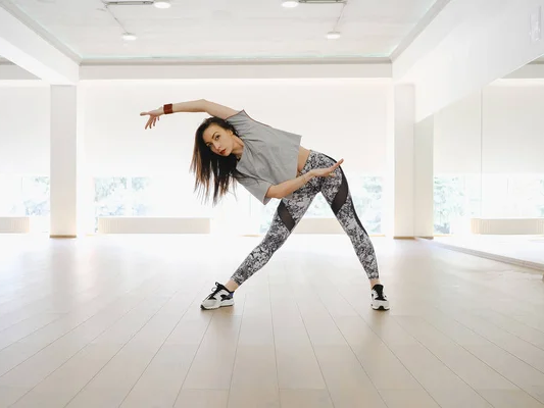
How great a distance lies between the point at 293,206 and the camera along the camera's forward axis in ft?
10.4

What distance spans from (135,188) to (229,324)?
9061mm

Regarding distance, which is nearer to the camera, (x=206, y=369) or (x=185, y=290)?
(x=206, y=369)

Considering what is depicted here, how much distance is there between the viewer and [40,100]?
11.1 meters

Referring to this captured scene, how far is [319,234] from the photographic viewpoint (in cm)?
1104

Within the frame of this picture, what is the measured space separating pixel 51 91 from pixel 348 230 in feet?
28.3

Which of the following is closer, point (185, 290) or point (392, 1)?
point (185, 290)

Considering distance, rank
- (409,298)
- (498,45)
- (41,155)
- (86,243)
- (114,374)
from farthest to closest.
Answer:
(41,155) > (86,243) > (498,45) > (409,298) > (114,374)

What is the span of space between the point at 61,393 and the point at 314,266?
3.88 meters

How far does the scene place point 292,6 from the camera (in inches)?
294

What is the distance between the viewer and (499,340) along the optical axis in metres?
2.41

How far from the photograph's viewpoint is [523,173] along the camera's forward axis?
19.7 feet

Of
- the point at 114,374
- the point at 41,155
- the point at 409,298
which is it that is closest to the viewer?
the point at 114,374

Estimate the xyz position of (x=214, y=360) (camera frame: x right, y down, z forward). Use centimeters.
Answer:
(-20, 55, 204)

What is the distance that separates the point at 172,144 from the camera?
36.1ft

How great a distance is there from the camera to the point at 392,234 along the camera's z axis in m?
10.2

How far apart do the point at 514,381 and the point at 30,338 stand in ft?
6.10

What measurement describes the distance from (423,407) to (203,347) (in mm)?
956

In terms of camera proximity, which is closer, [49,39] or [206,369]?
[206,369]

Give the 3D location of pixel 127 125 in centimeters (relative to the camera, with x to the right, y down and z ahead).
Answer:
(-278, -150, 1102)

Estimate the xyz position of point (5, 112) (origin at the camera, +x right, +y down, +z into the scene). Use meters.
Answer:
(-5.14, -1.76, 11.05)

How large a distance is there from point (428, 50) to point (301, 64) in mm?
2561

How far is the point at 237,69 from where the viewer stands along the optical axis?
10.1m
